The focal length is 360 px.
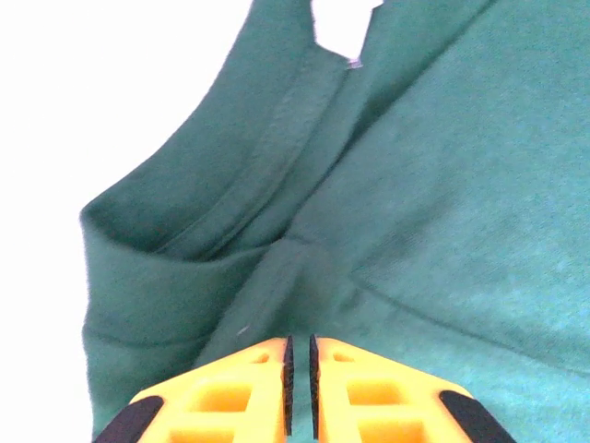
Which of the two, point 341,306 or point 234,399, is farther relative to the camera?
point 341,306

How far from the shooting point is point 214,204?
4.58 inches

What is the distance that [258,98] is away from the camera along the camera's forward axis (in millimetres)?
110

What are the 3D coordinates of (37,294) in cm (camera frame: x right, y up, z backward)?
(-7.7, -2.2, -10.6)

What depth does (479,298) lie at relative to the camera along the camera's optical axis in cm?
12.2

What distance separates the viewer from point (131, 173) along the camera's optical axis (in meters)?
0.106

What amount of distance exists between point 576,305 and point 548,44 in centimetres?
8.5

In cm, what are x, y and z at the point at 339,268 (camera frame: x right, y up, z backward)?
(1.5, -1.6, -12.2)

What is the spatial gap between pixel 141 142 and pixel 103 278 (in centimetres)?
4.1

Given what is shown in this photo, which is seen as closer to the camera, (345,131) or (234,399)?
(234,399)

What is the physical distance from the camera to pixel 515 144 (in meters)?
0.118

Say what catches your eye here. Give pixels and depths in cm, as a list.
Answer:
- small pale tag (353, 63): 11.2 cm

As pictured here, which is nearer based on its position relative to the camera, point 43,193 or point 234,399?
point 234,399

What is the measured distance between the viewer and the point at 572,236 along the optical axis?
12.0 centimetres

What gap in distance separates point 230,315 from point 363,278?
0.046 meters

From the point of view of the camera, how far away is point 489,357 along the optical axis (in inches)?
4.88

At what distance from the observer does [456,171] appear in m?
0.119

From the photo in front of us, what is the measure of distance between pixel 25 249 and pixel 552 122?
6.57 inches
